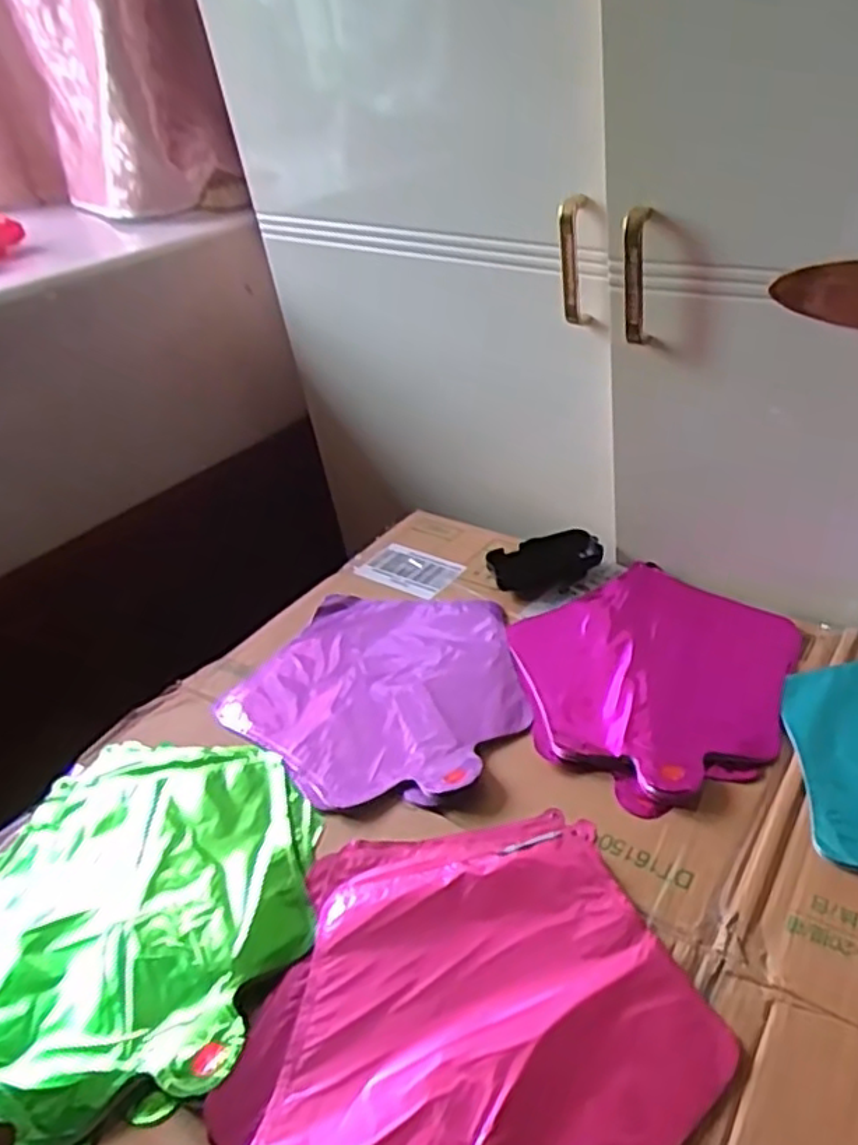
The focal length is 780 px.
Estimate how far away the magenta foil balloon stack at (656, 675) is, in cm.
63.3
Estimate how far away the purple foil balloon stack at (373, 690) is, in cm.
63.4
